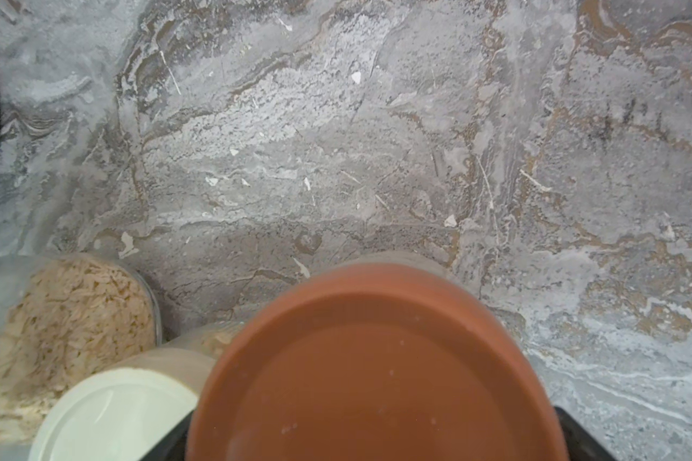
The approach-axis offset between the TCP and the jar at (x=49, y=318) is 5.2 cm.
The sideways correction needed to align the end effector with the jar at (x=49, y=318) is 13.5 cm to the left.
